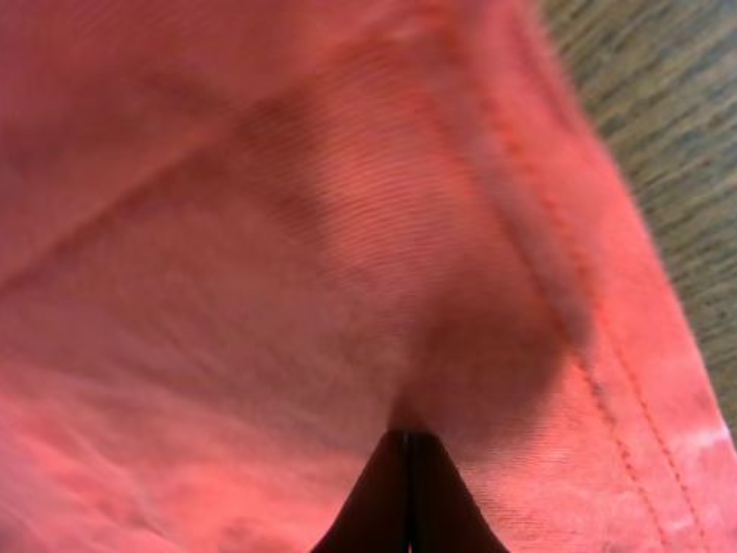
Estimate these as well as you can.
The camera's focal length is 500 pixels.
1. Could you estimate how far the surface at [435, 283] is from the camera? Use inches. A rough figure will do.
Roughly 3 inches.
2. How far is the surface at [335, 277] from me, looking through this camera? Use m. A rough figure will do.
Roughly 0.08 meters.
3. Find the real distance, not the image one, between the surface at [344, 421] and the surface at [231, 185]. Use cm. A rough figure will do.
Roughly 5 centimeters.
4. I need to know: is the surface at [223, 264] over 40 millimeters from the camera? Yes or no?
Yes.
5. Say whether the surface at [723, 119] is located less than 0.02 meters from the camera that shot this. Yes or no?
No.
